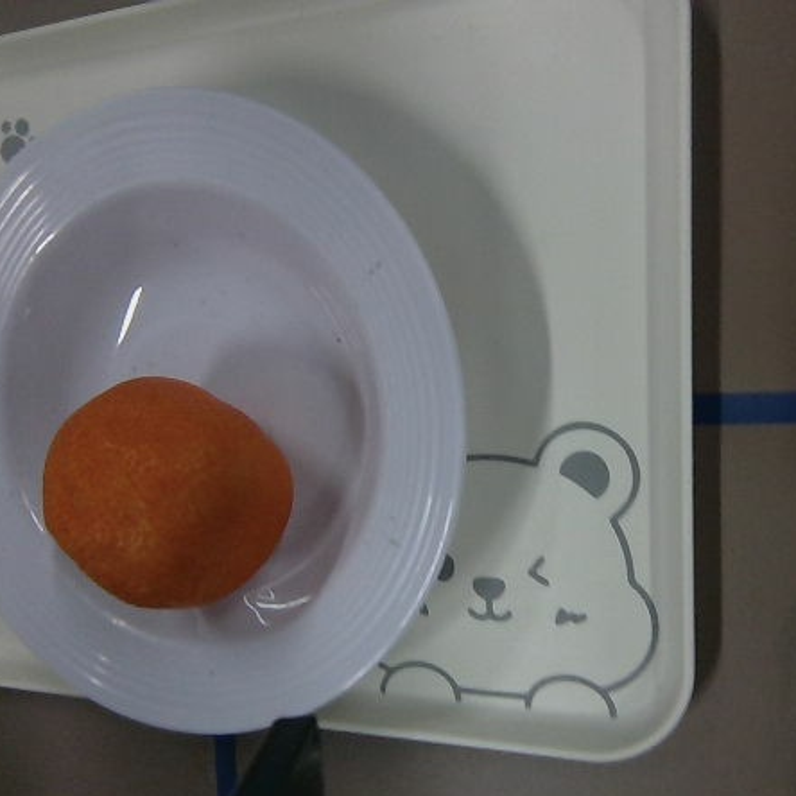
Q1. Does the right half of the photo contain less or more of the orange @ (167, 488) than the left half?
A1. less

Q2. Which way, right or left, should the white round plate @ (183, 233) be pushed, as seen from the camera, to bring it to the middle of the picture?
A2. right

